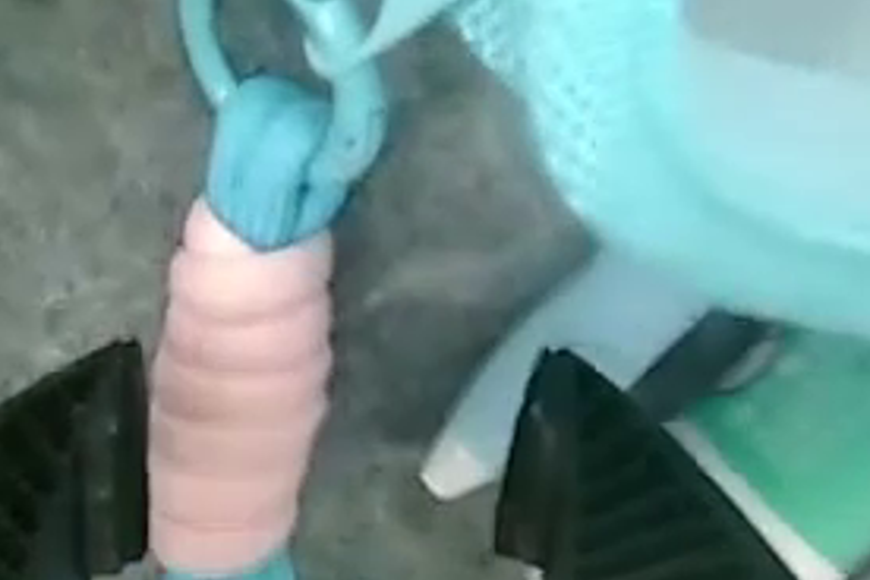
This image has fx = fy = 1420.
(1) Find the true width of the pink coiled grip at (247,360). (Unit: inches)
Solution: 0.6 in
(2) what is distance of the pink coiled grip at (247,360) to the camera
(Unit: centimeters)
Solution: 12.7 cm
